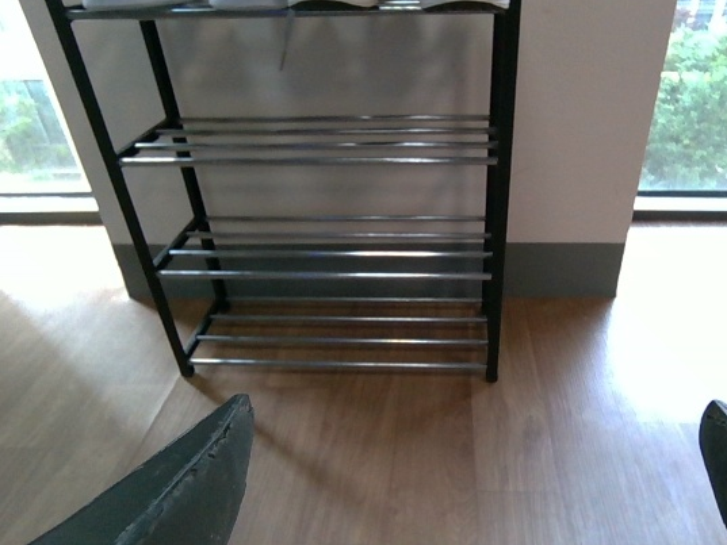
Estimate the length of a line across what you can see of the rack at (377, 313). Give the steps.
Physical size ≈ 50.6 cm
Edge pixels: (107, 171), (509, 171)
Apparent size = 509 − 107 = 402 px
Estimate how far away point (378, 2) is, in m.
0.543
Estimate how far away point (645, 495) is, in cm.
66.1
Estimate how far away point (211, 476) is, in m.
0.082
